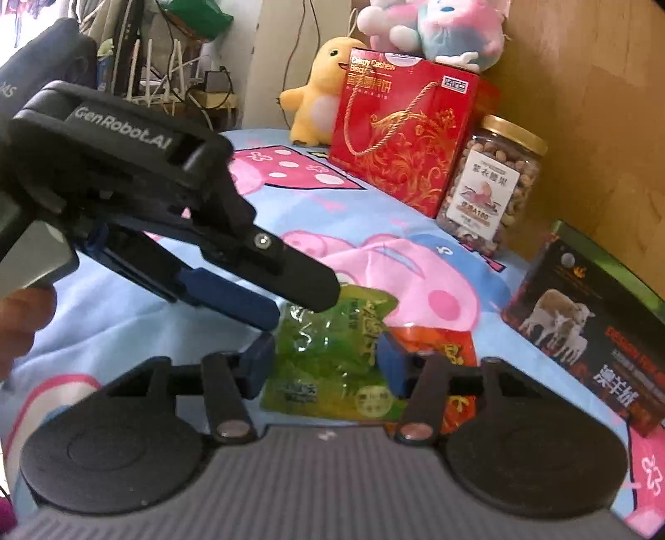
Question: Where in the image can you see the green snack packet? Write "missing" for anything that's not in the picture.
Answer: (328,357)

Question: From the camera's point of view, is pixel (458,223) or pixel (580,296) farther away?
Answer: pixel (458,223)

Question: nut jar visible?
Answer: yep

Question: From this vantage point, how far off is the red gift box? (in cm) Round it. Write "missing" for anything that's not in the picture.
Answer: 35

